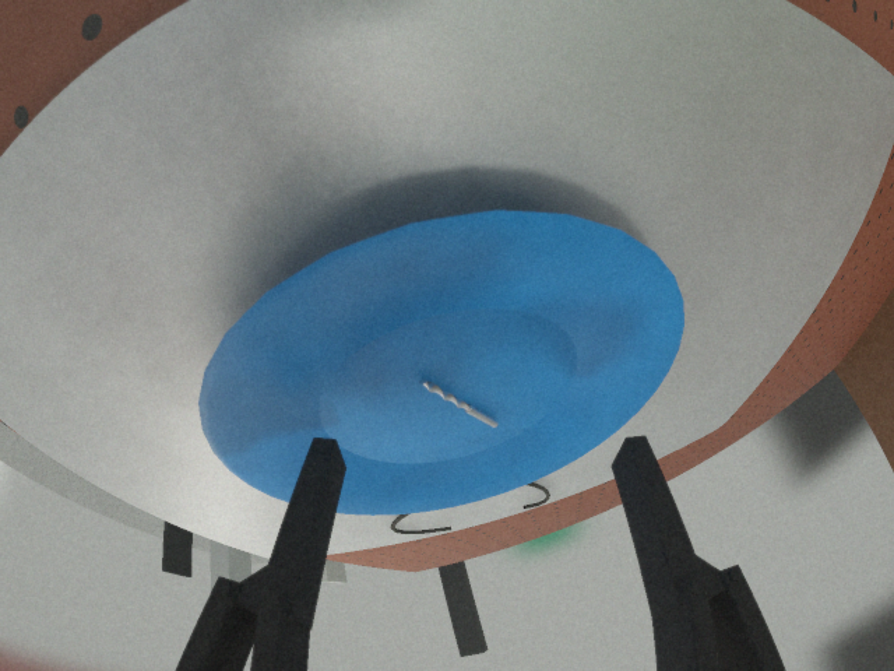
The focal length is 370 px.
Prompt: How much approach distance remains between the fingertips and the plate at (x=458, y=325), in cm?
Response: 1.9

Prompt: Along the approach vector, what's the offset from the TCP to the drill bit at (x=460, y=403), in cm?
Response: 2.6

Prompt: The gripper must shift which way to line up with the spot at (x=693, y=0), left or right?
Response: right

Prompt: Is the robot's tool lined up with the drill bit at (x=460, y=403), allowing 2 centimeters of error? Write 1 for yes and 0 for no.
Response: 1

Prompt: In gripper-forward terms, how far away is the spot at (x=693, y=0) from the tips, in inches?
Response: 0.6

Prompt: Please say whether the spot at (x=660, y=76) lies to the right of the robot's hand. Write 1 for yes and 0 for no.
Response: 1

